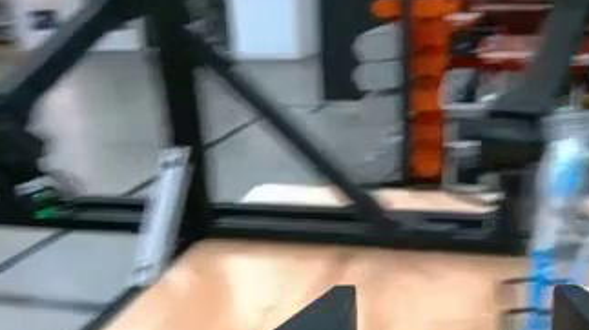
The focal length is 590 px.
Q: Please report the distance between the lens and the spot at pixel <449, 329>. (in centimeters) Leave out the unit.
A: 48
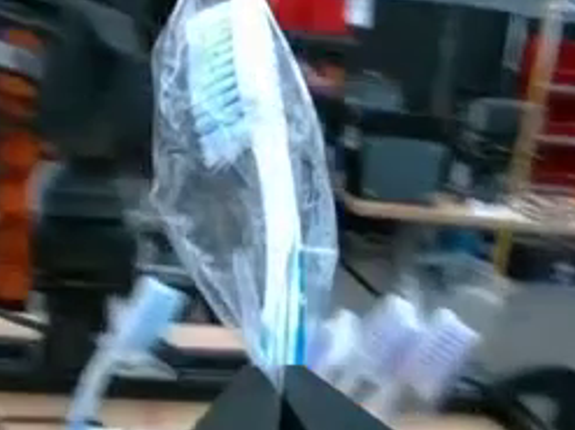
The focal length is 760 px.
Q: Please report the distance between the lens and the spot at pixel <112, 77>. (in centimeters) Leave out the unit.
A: 30
